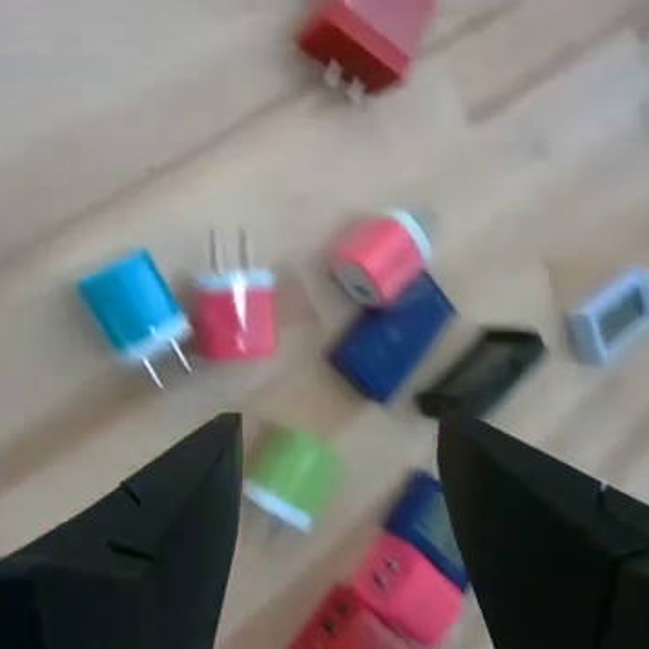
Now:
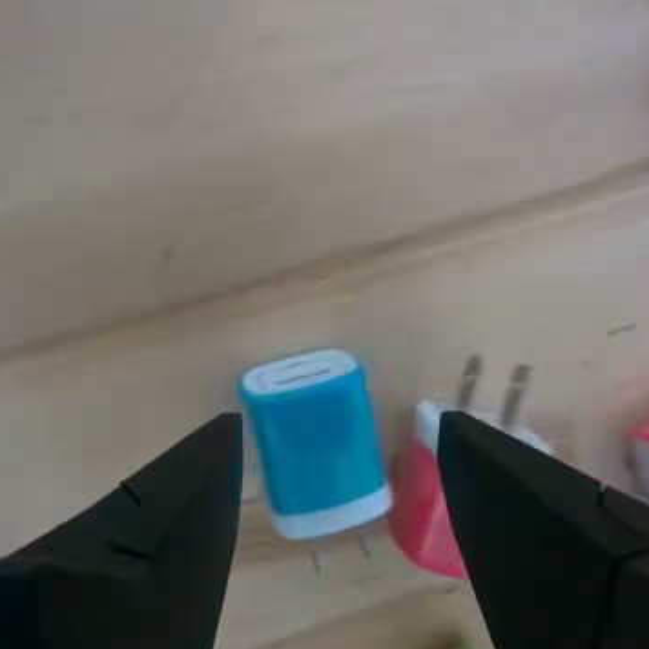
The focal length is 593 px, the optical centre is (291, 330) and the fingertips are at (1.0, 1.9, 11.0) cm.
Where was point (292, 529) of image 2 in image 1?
[125, 354]
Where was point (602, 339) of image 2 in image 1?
[291, 203]
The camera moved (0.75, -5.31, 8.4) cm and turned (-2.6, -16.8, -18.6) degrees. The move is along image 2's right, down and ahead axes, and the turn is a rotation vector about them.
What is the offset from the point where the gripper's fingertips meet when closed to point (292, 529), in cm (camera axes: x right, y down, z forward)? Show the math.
Match in image 1: (125, 354)
Lens distortion: small
Without the rotation = (125, 354) rotated by (2.6, 16.8, 18.6) degrees = (305, 302)
Disparity in y = 302 - 529 = -227 px
Pixels from centre = 302 - 330 = -28 px
Depth = (focal length * move down - pixels from centre * move ahead) / disparity = (593 * (-5.31) - (-28) * 8.4) / (-227) = (-3148.83 - (-235.2)) / (-227) = -2913.63 / (-227) = 12.8 cm
Right of the camera = (x - centre x) * depth / focal length = (292 - 291) * 12.8 / 593 = 0.0 cm
Down from the camera = (y - centre y) * depth / focal length = (529 - 330) * 12.8 / 593 = 4.3 cm
From the fingertips = (right, down, depth) - fingertips = (0.0, 4.3, 12.8) - (1.0, 1.9, 11.0) = (-1.0, 2.4, 1.8) cm
Between the fingers? no
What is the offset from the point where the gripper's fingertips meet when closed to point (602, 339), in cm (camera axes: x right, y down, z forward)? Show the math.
Match in image 1: (291, 203)
Lens distortion: small
Without the rotation = (291, 203) rotated by (2.6, 16.8, 18.6) degrees = (517, 203)
Disparity in y = 203 - 339 = -136 px
Pixels from centre = 203 - 330 = -127 px
Depth = (focal length * move down - pixels from centre * move ahead) / disparity = (593 * (-5.31) - (-127) * 8.4) / (-136) = (-3148.83 - (-1066.8)) / (-136) = -2082.03 / (-136) = 15.3 cm
Right of the camera = (x - centre x) * depth / focal length = (602 - 291) * 15.3 / 593 = 8.0 cm
Down from the camera = (y - centre y) * depth / focal length = (339 - 330) * 15.3 / 593 = 0.2 cm
From the fingertips = (right, down, depth) - fingertips = (8.0, 0.2, 15.3) - (1.0, 1.9, 11.0) = (7.0, -1.7, 4.3) cm
Between the fingers? no
